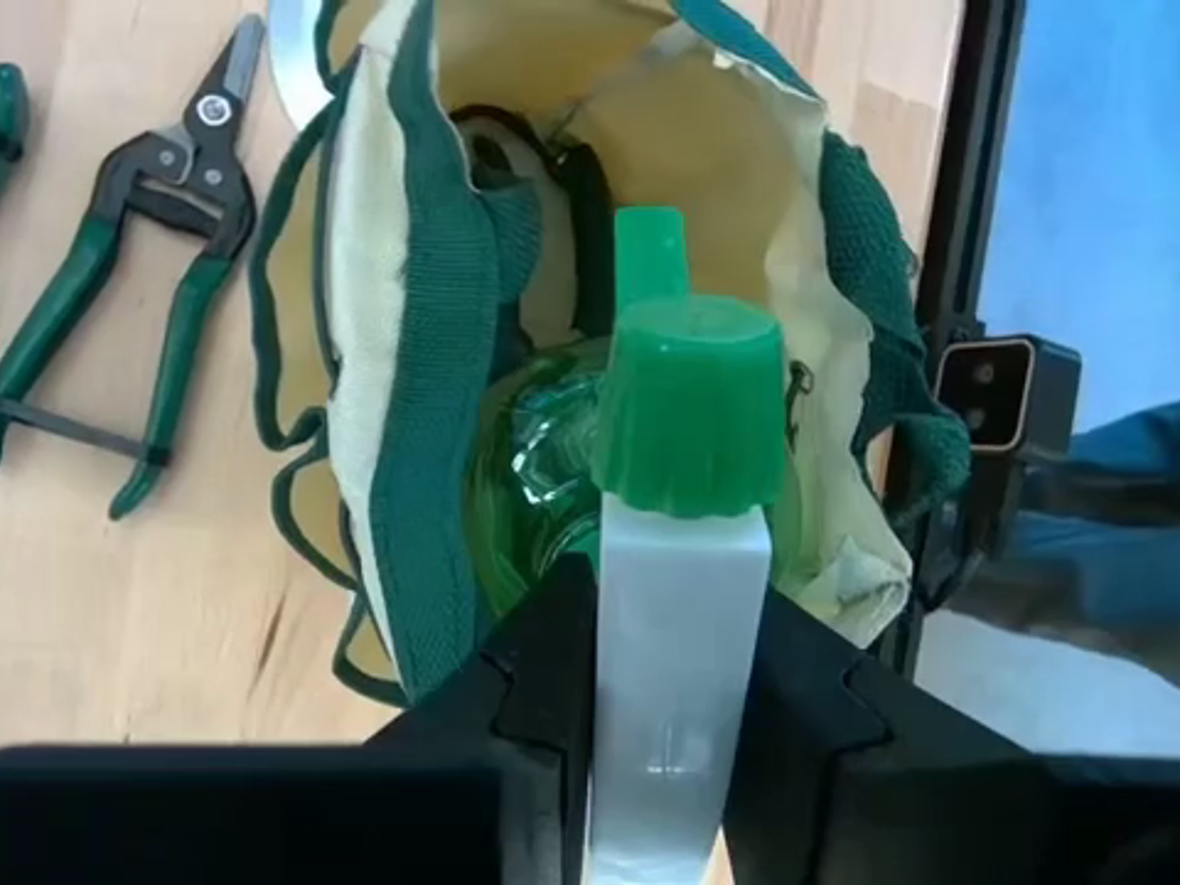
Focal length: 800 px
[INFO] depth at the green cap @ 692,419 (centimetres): 7
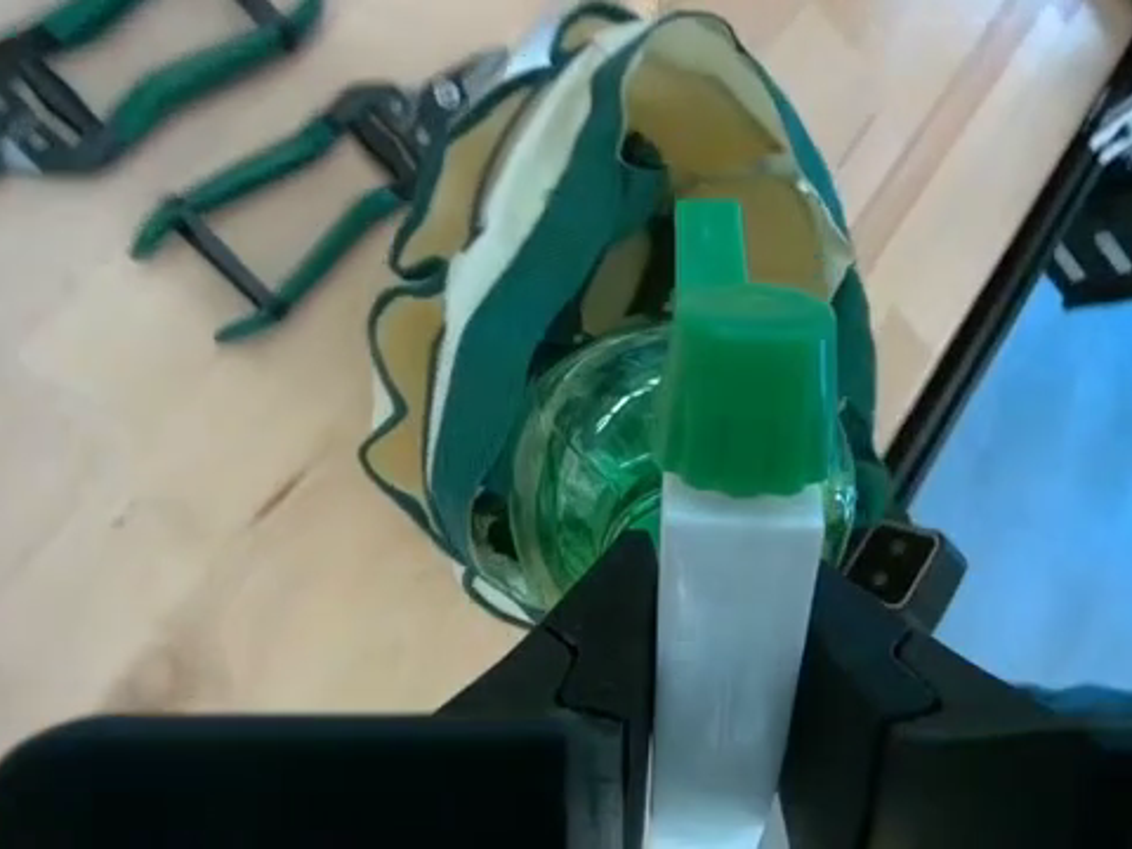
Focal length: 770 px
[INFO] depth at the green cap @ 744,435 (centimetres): 7
